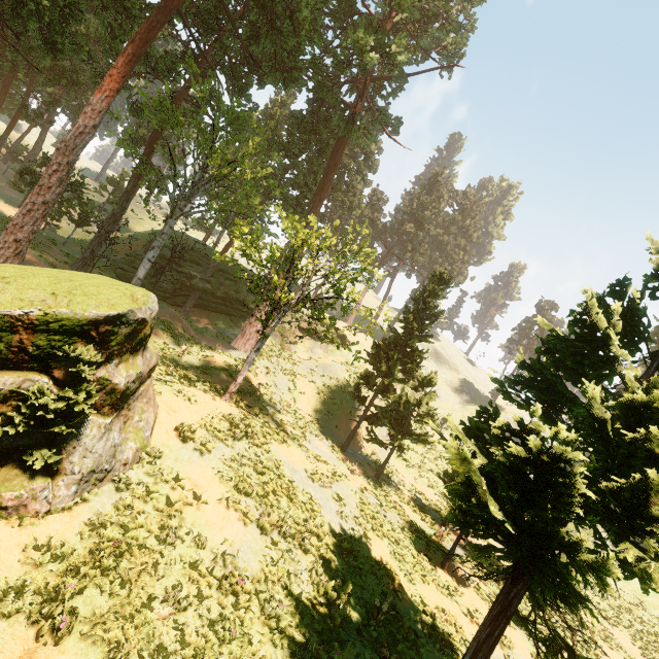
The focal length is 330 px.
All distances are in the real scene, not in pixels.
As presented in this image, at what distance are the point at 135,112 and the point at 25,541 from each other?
2827 centimetres

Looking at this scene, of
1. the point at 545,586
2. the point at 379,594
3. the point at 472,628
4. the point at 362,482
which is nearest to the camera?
the point at 545,586

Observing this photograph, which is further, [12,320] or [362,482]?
[362,482]

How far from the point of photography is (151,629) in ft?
21.4

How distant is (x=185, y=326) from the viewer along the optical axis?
29000 millimetres

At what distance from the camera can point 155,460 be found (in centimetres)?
1009

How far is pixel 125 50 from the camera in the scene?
1831 centimetres

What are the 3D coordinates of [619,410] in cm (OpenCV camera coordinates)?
(561, 157, 638)

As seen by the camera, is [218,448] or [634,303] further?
[218,448]

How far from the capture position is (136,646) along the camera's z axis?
613cm

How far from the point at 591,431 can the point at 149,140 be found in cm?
3299

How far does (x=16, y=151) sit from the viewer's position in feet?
153

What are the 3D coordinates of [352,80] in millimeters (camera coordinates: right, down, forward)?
(2098, -22523, 29844)

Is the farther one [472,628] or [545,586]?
[472,628]

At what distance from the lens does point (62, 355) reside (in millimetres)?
7051

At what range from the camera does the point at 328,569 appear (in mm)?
11016

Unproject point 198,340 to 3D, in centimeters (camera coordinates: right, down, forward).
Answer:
(-1177, 97, 2953)

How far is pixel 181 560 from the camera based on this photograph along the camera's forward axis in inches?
323

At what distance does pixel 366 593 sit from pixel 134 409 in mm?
9895

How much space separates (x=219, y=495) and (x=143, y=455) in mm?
2600

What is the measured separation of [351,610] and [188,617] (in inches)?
212

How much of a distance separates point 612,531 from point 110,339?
1065 cm

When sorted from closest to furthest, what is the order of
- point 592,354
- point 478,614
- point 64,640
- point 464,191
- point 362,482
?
1. point 64,640
2. point 592,354
3. point 478,614
4. point 362,482
5. point 464,191
